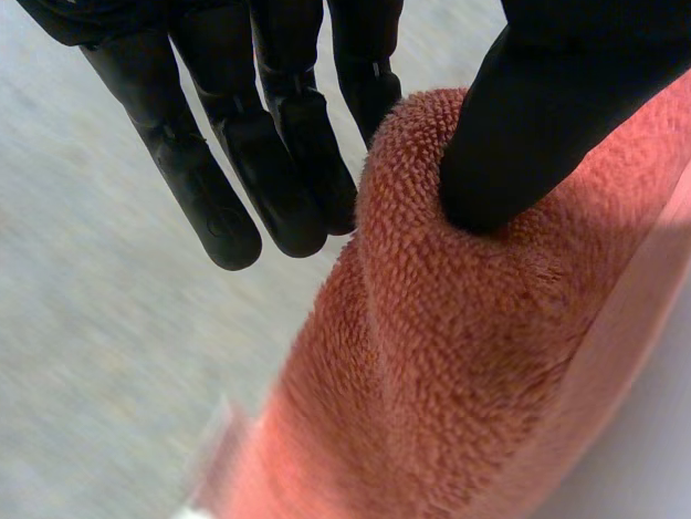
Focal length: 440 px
[request] depth from camera for the surface at (44,143)
In cm, please. Leave out the unit.
[reply] 51.8
[request] Let me know whether the surface at (13,424) is farther from the camera than 21cm.
[reply] Yes
[request] Let me know the depth of the surface at (167,208). In cm, please. Leave out the unit.
[reply] 55.7
[request] How far does the surface at (31,39) lie from the point of view of this shot? In cm, please. Leave out the unit.
[reply] 52.5
[request] I want to know how far the surface at (144,151) is from the camera. In cm, please. Leave out the unit.
[reply] 55.4
[request] The surface at (75,407) is how far from the camera? In cm, please. Leave out the unit.
[reply] 50.2
[request] Say the depth of the surface at (279,257). In cm, please. Leave out the unit.
[reply] 59.8
[request] Can you estimate how far the surface at (13,424) is from the surface at (279,257)? In cm, please. Leave out the unit.
[reply] 35.5
